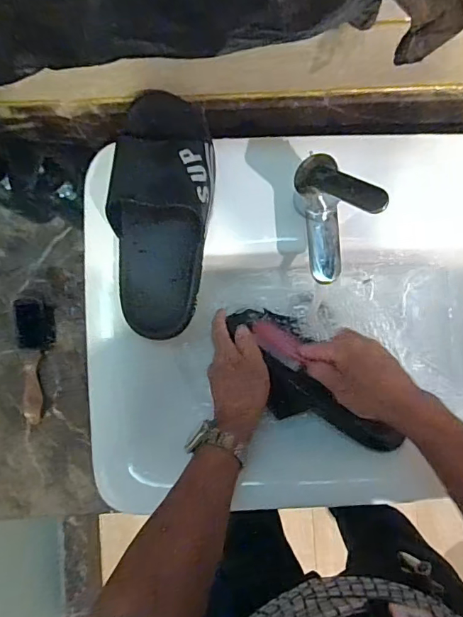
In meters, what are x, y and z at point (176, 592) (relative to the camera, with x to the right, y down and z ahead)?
(-0.044, 0.232, 0.373)

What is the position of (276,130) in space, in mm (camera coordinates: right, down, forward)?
(62, -224, 611)

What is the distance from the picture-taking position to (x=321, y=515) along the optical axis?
4.273ft

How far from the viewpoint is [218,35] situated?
36.6 centimetres

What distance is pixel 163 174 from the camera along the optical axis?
52.4 centimetres

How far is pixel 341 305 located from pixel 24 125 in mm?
451

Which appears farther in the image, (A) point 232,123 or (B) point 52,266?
(B) point 52,266

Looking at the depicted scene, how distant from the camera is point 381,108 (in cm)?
59.2

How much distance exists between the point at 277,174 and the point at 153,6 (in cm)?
23.4

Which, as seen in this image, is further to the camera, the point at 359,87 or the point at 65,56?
the point at 359,87

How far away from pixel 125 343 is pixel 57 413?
17.0 centimetres

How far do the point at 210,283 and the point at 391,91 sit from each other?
329mm

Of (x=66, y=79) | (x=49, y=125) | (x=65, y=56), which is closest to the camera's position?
(x=65, y=56)

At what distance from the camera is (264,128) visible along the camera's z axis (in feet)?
2.006

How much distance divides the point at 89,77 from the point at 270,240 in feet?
0.873

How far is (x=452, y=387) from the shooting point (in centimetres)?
58.5

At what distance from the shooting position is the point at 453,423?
1.399ft

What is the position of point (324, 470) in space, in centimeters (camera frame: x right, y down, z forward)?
(11.7, 20.1, 55.7)

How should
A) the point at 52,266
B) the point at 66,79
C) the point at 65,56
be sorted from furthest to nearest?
the point at 52,266 → the point at 66,79 → the point at 65,56

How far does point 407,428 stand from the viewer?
44.1 centimetres

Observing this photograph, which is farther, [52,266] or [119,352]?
[52,266]

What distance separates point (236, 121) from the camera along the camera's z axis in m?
0.616

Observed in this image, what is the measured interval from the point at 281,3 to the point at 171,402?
17.20 inches
